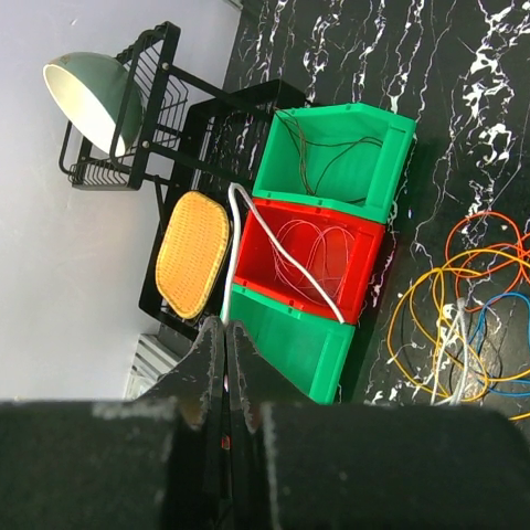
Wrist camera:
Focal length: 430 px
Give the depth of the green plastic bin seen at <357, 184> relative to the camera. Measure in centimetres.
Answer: 55.8 centimetres
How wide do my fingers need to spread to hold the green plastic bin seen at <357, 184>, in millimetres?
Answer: 119 millimetres
